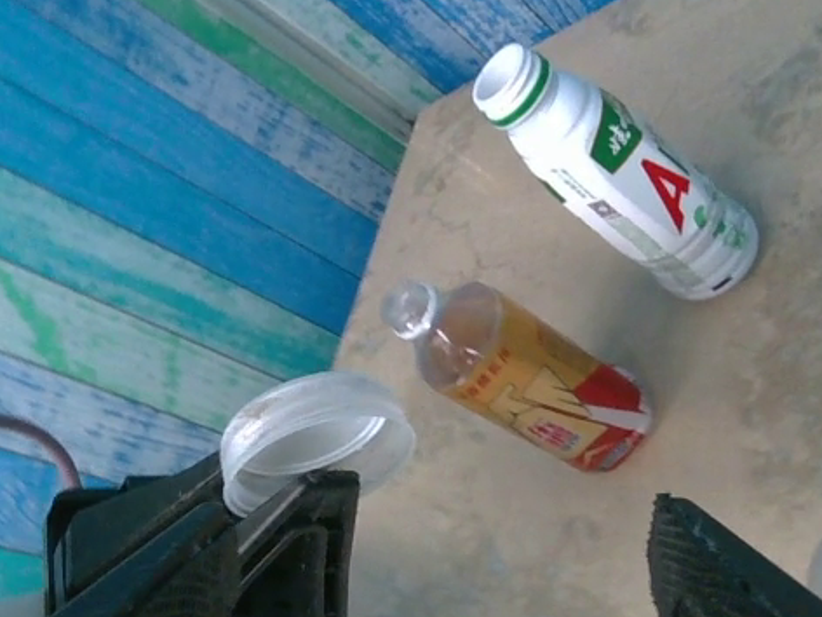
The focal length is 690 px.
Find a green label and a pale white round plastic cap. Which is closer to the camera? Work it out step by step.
Green label: pixel (619, 135), depth ≈ 34.3 cm
Pale white round plastic cap: pixel (324, 420), depth ≈ 13.9 cm
Depths: 13.9 < 34.3
Closer to the camera: pale white round plastic cap
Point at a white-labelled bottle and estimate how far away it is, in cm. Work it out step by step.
Location: (659, 211)
Edges: (577, 214), (649, 130)
Size in pixels = √((649 − 577)² + (214 − 130)²) = 111 px
Physical size ≈ 5.7 cm
Depth = focal length × physical size ÷ size in pixels = 690 × 5.7 ÷ 111 = 35.4 cm
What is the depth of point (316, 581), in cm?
16.0
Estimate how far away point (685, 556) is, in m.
0.081
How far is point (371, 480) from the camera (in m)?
0.155
